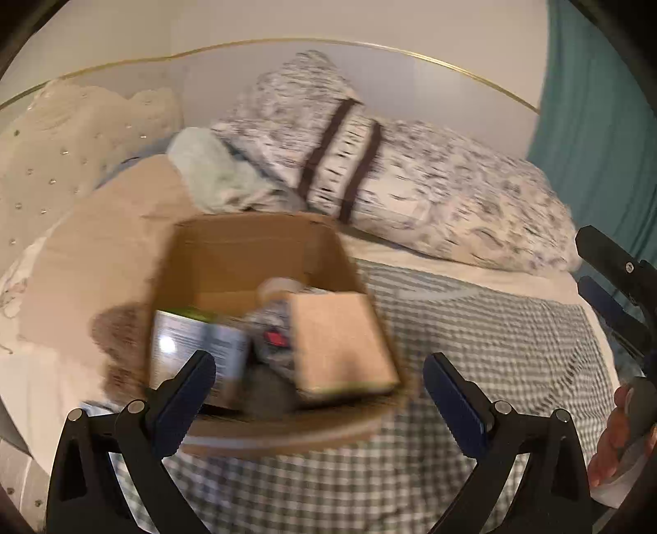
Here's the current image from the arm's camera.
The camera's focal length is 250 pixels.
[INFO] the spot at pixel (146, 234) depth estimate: 38 cm.
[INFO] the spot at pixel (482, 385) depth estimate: 33 cm.
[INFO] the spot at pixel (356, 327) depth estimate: 23 cm.
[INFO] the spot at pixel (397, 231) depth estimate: 52 cm.
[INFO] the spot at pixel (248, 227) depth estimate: 34 cm.
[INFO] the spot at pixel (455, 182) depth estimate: 51 cm.
